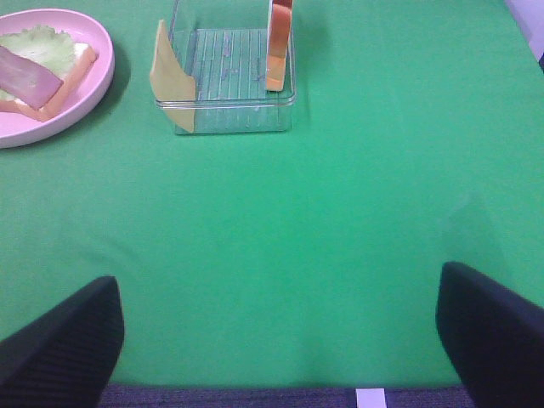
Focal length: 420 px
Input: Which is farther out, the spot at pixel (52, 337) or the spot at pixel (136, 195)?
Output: the spot at pixel (136, 195)
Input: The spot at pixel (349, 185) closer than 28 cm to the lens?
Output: no
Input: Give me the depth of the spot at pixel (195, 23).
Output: 54.3 cm
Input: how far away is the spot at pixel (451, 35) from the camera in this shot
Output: 51.3 cm
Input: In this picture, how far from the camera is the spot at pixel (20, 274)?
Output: 35.9 cm
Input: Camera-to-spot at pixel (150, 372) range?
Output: 31.2 cm
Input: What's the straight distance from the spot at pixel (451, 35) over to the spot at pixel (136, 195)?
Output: 40.7 cm
